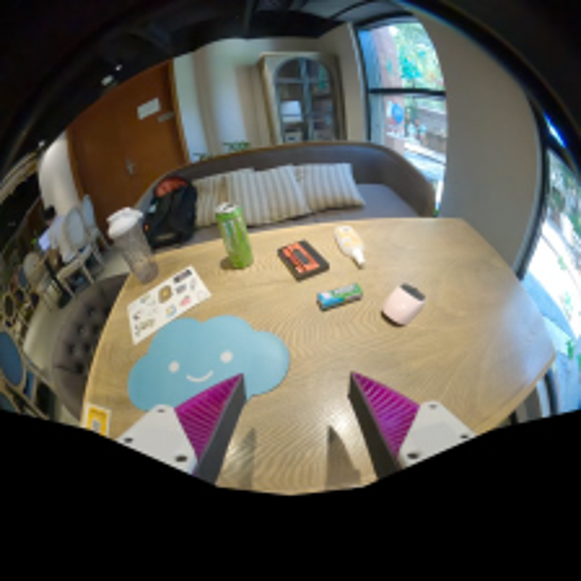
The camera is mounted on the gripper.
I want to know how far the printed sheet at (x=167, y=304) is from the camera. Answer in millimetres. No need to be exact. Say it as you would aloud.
Four hundred seventy-one millimetres
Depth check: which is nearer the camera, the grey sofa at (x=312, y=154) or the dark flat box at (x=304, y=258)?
The dark flat box
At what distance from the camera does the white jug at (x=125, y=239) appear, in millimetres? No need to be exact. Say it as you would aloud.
Four hundred thirty-six millimetres
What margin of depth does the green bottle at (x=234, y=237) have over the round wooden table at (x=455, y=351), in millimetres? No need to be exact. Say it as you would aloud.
One hundred fifty-eight millimetres
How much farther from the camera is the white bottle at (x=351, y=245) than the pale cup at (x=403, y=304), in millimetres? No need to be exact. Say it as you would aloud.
One hundred forty-eight millimetres
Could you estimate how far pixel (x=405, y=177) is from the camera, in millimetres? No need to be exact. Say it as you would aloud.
One thousand one hundred eighteen millimetres
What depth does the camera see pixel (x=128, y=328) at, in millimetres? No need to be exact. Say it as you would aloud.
Four hundred thirty-three millimetres
